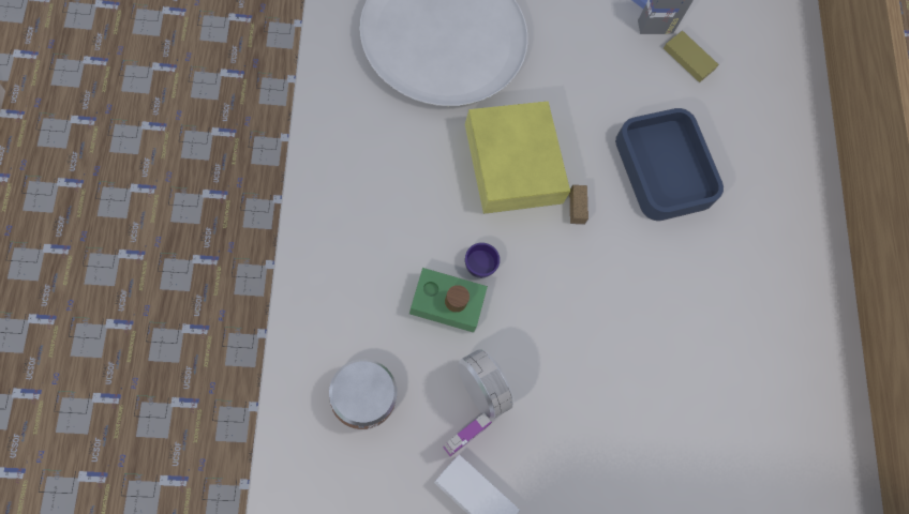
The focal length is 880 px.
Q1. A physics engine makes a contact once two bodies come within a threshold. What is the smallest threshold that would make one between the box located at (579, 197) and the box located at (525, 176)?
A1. 10 millimetres.

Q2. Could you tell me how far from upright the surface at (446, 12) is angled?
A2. 90 degrees.

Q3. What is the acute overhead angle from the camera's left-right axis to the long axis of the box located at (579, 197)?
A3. 89 degrees.

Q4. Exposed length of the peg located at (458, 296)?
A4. 24 millimetres.

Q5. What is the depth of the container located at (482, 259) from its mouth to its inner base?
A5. 17 millimetres.

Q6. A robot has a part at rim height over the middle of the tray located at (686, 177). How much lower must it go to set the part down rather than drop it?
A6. 26 millimetres.

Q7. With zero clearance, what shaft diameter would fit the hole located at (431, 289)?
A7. 21 millimetres.

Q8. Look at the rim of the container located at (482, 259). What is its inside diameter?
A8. 43 millimetres.

